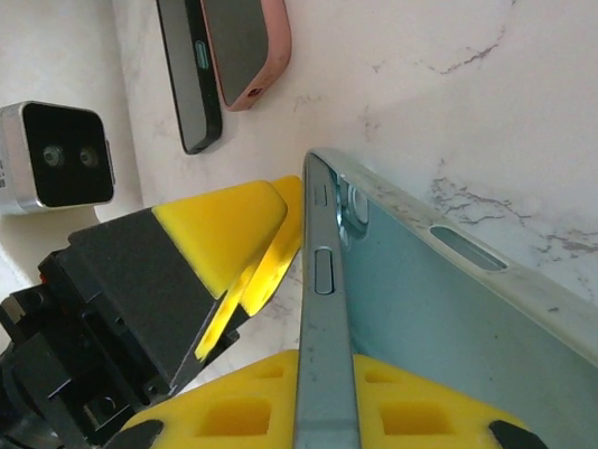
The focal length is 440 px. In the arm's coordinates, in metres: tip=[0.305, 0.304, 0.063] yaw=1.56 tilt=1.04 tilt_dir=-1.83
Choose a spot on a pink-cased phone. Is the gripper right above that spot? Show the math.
Pink-cased phone: at (243, 19)
Spot straight below the gripper: (494, 320)
Offset right in the picture ≈ -0.138 m
Offset up in the picture ≈ 0.098 m
Picture right, in the arm's axes = (cos(yaw), sin(yaw)) = (cos(1.56), sin(1.56)) = (0.011, 1.000)
Picture up, in the arm's axes = (-sin(yaw), cos(yaw)) = (-1.000, 0.011)
Move = offset right · picture right + offset up · picture up = -0.138 · (0.011, 1.000) + 0.098 · (-1.000, 0.011) = (-0.100, -0.137) m
Goal = tip + move = (0.305, 0.304) + (-0.100, -0.137) = (0.205, 0.167) m
Distance to move = √((-0.100)² + (-0.137)²) = 0.170 m
Lined up (within 0.02 m)? 0.170 ≥ 0.02, so no
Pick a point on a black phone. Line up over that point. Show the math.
Black phone: at (187, 47)
Spot straight below the gripper: (494, 320)
Offset right in the picture ≈ -0.238 m
Offset up in the picture ≈ 0.096 m
Picture right, in the arm's axes = (cos(yaw), sin(yaw)) = (cos(1.56), sin(1.56)) = (0.011, 1.000)
Picture up, in the arm's axes = (-sin(yaw), cos(yaw)) = (-1.000, 0.011)
Move = offset right · picture right + offset up · picture up = -0.238 · (0.011, 1.000) + 0.096 · (-1.000, 0.011) = (-0.099, -0.237) m
Goal = tip + move = (0.305, 0.304) + (-0.099, -0.237) = (0.206, 0.067) m
Distance to move = √((-0.099)² + (-0.237)²) = 0.257 m
Lined up already (within 0.02 m)? 0.257 ≥ 0.02, so no
